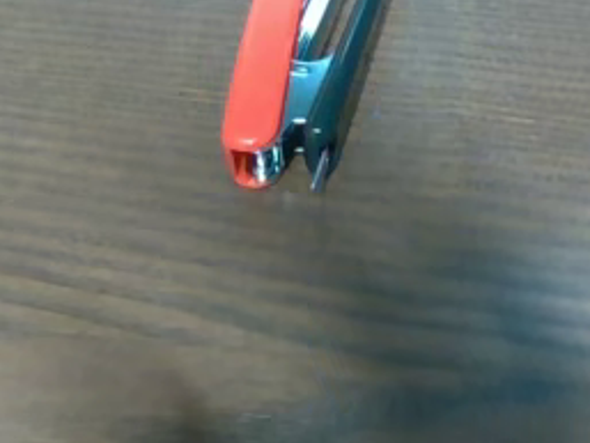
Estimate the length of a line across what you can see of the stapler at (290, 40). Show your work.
Actual span ≈ 3.7 cm
Endpoints: (246, 27), (367, 65)
Apparent span = √((367 - 246)² + (65 - 27)²) = 127 px
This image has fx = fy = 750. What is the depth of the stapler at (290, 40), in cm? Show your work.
Distance = focal length × actual span / apparent span = 750 × 3.7 / 127 = 21.9 cm
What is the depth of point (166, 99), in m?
0.226
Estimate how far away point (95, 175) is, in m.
0.215
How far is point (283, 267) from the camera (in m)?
0.198
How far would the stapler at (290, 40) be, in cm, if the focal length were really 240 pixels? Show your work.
Distance = focal length × actual span / apparent span = 240 × 3.7 / 127 = 7.0 cm
